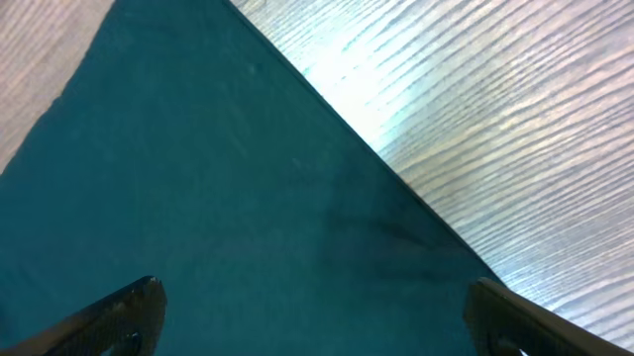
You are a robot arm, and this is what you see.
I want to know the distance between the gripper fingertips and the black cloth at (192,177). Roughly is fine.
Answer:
Roughly 264 millimeters.
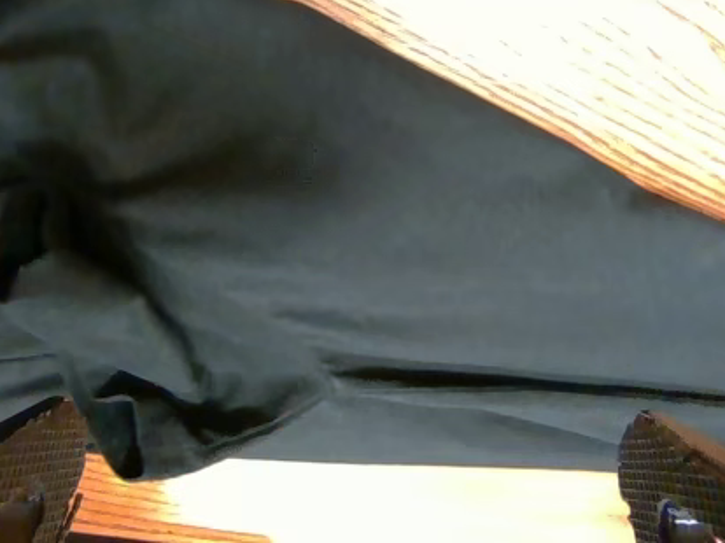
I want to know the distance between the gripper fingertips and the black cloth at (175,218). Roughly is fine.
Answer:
Roughly 142 millimeters.
